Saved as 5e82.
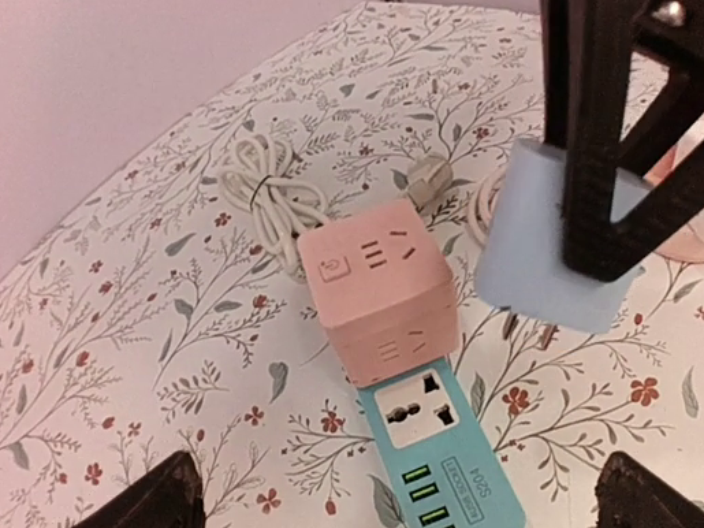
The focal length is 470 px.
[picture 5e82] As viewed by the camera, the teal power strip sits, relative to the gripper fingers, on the right.
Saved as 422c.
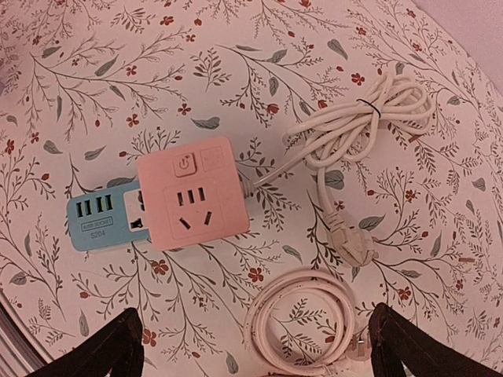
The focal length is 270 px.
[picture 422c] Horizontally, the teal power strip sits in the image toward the left.
